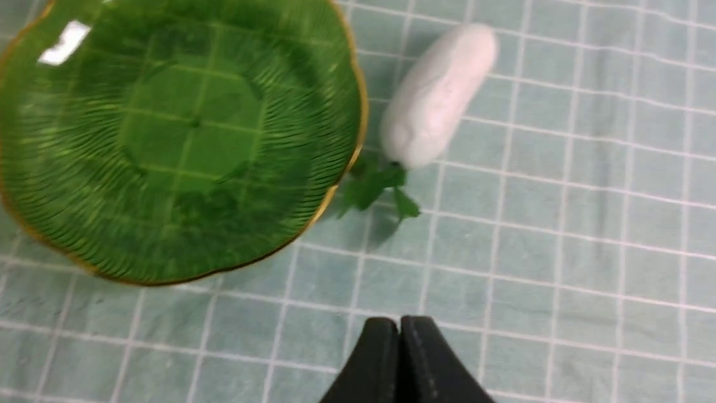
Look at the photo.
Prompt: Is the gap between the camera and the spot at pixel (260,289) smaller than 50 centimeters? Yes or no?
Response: Yes

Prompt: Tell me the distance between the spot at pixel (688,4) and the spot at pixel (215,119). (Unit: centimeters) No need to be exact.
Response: 40 centimeters

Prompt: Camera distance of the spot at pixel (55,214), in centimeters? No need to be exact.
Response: 39 centimeters

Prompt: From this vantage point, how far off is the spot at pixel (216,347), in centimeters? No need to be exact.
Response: 40 centimeters

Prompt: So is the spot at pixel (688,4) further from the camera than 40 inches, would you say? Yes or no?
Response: No

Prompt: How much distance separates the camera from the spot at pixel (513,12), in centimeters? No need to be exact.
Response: 48 centimeters

